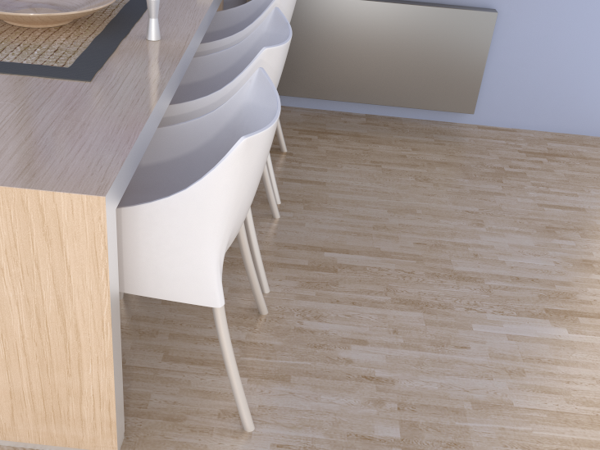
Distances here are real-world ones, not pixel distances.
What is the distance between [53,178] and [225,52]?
1163 mm

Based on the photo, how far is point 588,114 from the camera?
3707 millimetres

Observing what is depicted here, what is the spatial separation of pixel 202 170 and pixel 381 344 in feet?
2.45

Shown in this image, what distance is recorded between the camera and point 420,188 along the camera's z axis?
3.08 metres

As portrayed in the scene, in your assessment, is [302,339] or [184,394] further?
[302,339]

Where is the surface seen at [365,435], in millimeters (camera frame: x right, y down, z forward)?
(169, 540, 1867)

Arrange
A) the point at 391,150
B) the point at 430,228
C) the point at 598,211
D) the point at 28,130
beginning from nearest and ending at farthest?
the point at 28,130
the point at 430,228
the point at 598,211
the point at 391,150

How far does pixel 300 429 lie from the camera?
73.2 inches

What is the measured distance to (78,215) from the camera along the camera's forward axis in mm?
1374

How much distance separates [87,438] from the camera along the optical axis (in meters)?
1.69

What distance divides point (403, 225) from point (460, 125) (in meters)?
1.12

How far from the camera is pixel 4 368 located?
5.20 feet

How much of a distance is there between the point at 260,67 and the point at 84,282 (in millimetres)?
718

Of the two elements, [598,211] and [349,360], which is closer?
[349,360]

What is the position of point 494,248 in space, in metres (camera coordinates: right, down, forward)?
(0.72, 0.09, 2.72)

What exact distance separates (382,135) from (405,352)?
158 centimetres

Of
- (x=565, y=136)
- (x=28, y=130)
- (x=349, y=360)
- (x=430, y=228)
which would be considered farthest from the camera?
(x=565, y=136)

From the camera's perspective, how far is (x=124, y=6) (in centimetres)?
244

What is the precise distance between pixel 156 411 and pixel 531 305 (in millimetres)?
1289

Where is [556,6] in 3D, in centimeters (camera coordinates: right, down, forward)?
(119, -101, 344)

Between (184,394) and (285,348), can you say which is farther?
(285,348)

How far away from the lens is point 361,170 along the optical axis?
10.4 ft

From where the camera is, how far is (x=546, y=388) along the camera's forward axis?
2094 millimetres
